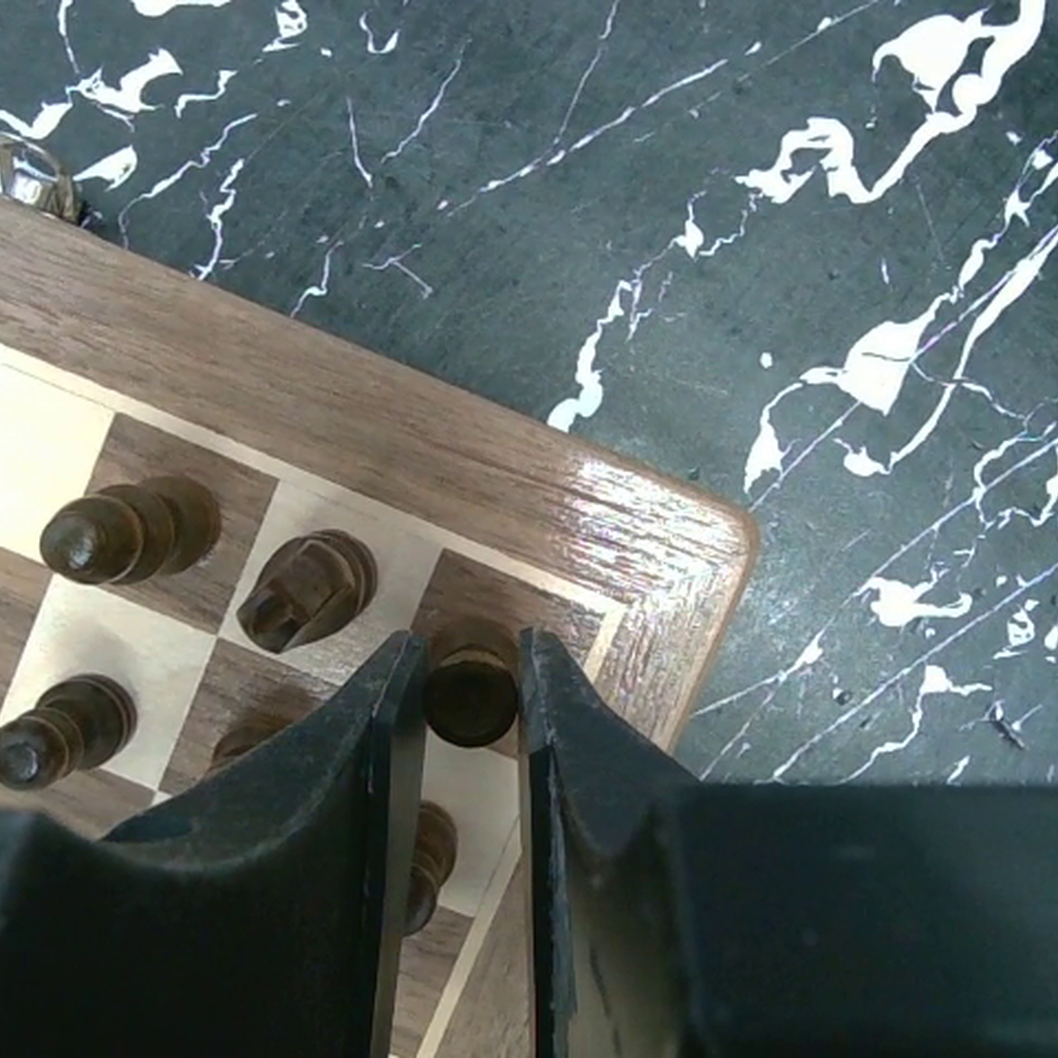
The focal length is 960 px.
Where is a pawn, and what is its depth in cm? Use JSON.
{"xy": [71, 732], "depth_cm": 14.9}
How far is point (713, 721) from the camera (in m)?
0.196
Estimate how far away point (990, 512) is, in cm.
19.4
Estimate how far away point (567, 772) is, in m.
0.089
